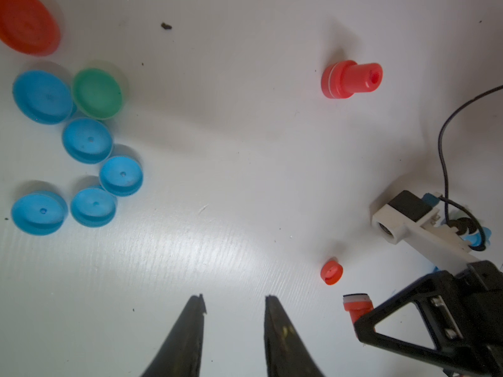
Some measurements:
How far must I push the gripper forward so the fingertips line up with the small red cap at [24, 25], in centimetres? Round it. roughly 7 cm
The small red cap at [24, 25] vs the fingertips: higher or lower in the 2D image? higher
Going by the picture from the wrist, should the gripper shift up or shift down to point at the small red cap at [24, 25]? up
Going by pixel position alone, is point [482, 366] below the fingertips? yes
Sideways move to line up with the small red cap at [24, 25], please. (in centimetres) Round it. left 11 cm
